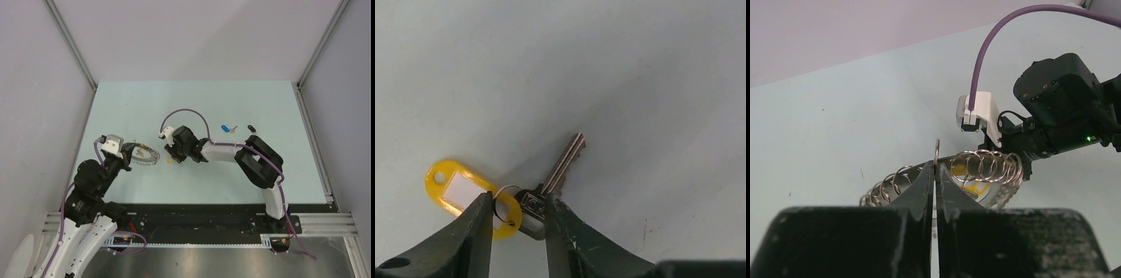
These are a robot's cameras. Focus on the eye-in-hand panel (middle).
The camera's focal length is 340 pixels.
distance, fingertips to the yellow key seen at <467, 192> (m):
0.023
